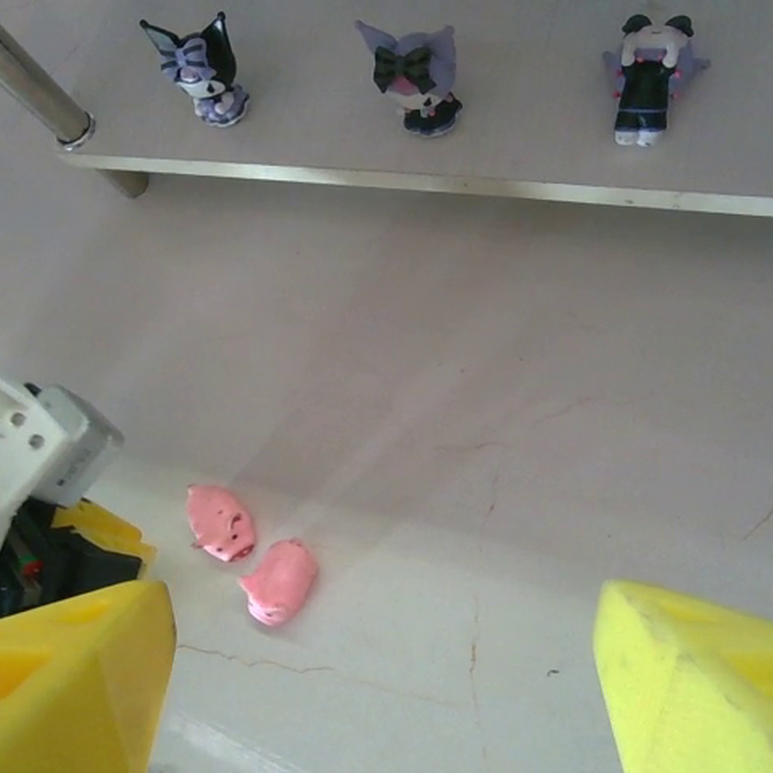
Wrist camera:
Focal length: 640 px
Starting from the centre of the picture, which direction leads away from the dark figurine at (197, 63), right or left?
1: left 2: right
2
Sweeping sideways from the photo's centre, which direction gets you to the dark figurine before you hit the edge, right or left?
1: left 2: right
1
